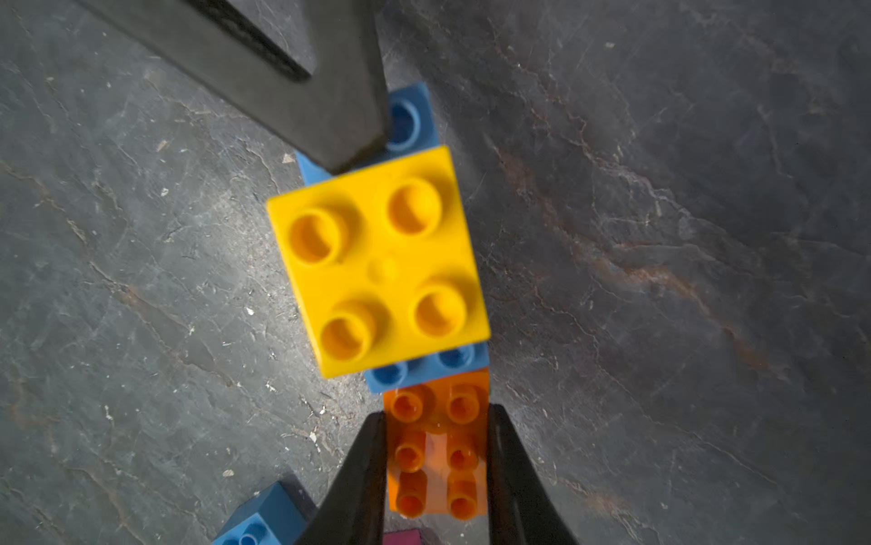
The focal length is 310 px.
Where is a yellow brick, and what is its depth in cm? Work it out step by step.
Pixel: (370, 231)
Opposite edges: (293, 286), (469, 242)
Apparent size = sqrt((469 - 293)**2 + (286 - 242)**2) = 181 px
Actual size ~ 3.0 cm
Depth = focal length * actual size / apparent size = 310 * 3.0 / 181 = 5.1 cm
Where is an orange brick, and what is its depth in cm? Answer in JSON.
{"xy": [437, 413], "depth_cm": 9.0}
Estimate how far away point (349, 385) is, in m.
0.161
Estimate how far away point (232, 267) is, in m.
0.159
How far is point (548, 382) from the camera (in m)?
0.154
